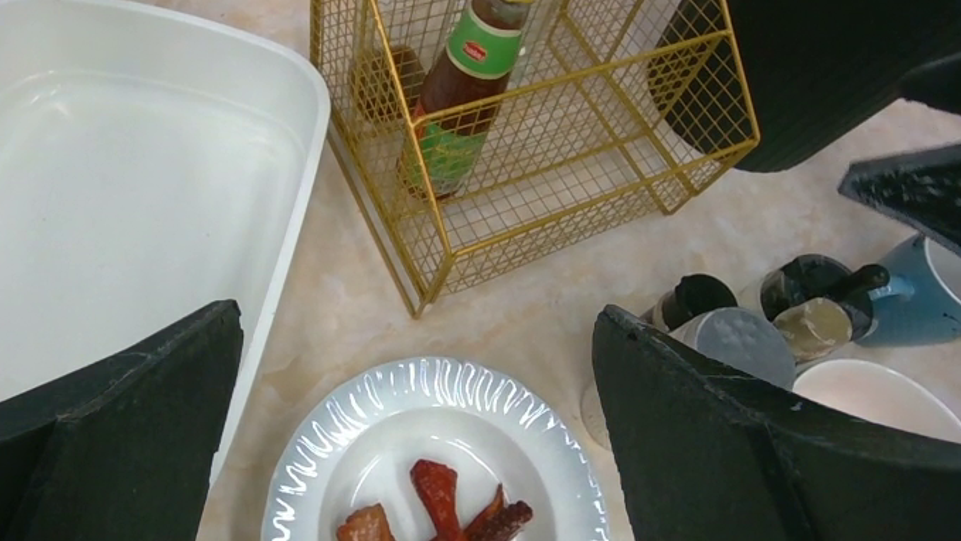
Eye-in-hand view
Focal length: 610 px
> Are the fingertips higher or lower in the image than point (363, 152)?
lower
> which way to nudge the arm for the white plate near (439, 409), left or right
right
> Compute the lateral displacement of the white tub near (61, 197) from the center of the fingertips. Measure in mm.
left: 262 mm
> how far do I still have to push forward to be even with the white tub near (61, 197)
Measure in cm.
23.7 cm
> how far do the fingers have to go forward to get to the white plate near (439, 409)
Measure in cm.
9.3 cm
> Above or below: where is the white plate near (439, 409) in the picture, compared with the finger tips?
below
